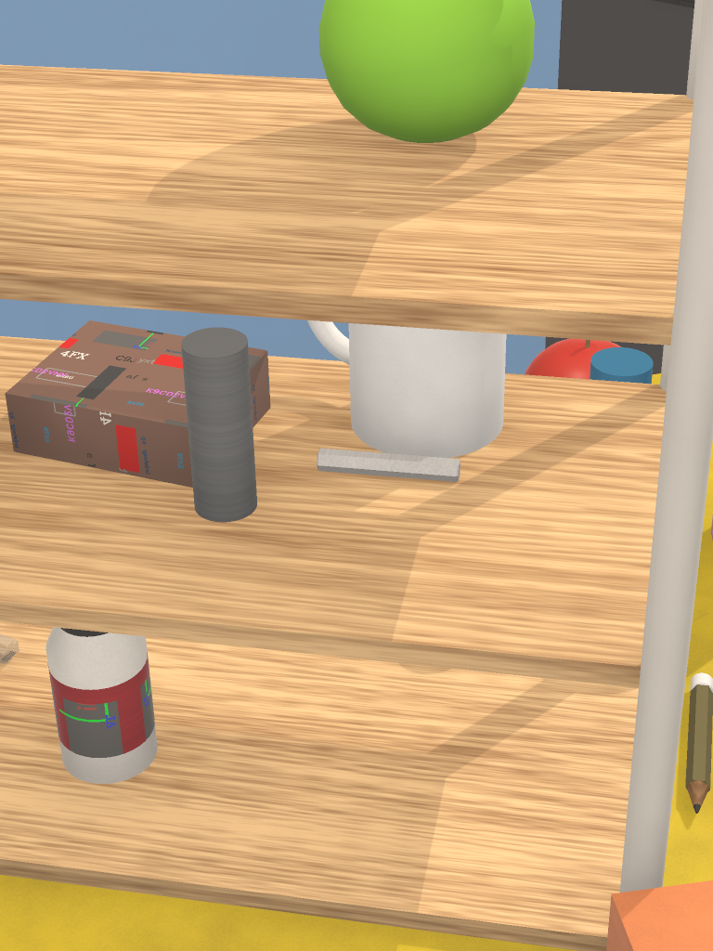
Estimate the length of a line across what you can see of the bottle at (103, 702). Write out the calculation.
Physical size ≈ 4.1 cm
Edge pixels: (55, 708), (151, 697)
Size in the image = √((151 - 55)² + (708 - 697)²) = 97 px
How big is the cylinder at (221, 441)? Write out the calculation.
Physical size ≈ 7.7 cm
Edge pixels: (213, 328), (228, 521)
Size in the image = √((228 - 213)² + (521 - 328)²) = 194 px
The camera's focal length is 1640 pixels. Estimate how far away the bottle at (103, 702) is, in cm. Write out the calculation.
Distance from the camera = focal length × physical size / size in the image = 1640 × 4.1 / 97 = 69.3 cm
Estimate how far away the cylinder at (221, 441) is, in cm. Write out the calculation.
Distance from the camera = focal length × physical size / size in the image = 1640 × 7.7 / 194 = 65.1 cm
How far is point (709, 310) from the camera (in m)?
0.486
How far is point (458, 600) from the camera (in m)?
0.603
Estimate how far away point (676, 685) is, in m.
0.561
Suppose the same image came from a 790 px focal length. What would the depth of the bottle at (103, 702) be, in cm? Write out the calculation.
Distance from the camera = focal length × physical size / size in the image = 790 × 4.1 / 97 = 33.4 cm
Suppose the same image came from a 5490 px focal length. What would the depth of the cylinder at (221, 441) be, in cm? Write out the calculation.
Distance from the camera = focal length × physical size / size in the image = 5490 × 7.7 / 194 = 217.9 cm
